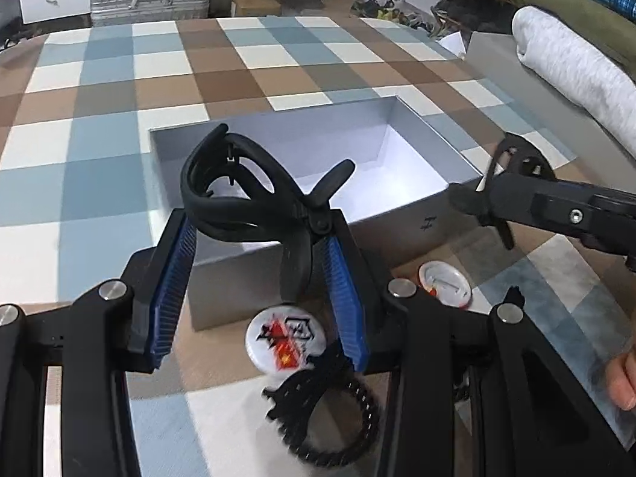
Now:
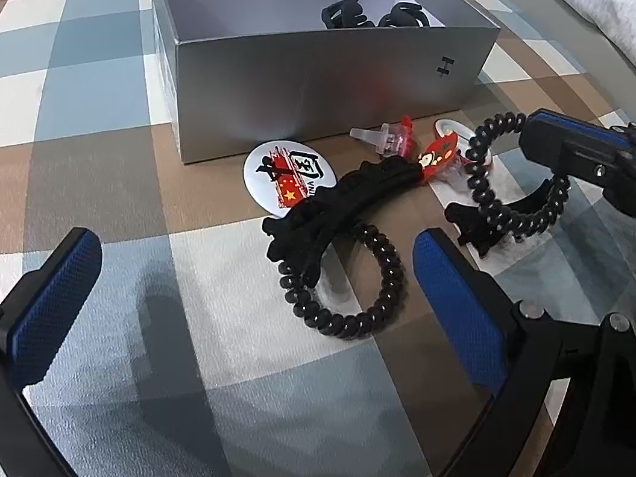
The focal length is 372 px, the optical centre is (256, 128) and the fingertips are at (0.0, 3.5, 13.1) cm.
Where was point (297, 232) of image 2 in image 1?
[291, 396]
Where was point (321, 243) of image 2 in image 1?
[311, 401]
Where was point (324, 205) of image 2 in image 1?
[315, 375]
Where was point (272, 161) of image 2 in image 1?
[270, 329]
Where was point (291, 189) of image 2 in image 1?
[286, 353]
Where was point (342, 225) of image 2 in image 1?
[328, 384]
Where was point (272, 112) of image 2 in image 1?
[269, 282]
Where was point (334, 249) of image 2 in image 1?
[323, 401]
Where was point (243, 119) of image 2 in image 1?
[245, 290]
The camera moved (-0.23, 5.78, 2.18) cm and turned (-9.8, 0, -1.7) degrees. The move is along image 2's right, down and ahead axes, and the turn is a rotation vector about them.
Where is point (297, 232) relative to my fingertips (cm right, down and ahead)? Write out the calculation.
Same point in image 1: (291, 396)
Lens distortion: too large to triangulate
Depth by eye ≈ 12.3 cm
Right of the camera = (x − centre x) × depth / focal length = (297 − 256) × 12.3 / 372 = 1.4 cm
Down from the camera = (y − centre y) × depth / focal length = (232 − 128) × 12.3 / 372 = 3.4 cm
Offset = (right, down, depth) − fingertips = (1.4, 3.4, 12.3) − (0.0, 3.5, 13.1) = (1.4, -0.1, -0.8) cm
Between the fingers? yes
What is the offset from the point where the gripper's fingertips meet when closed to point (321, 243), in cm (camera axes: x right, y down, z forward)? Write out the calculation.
Same point in image 1: (311, 401)
Lens distortion: too large to triangulate
Depth by eye ≈ 12.4 cm
Right of the camera ≈ 2.3 cm
Down from the camera ≈ 4.0 cm
Offset = (right, down, depth) − fingertips = (2.3, 4.0, 12.4) − (0.0, 3.5, 13.1) = (2.3, 0.5, -0.7) cm
Between the fingers? maybe
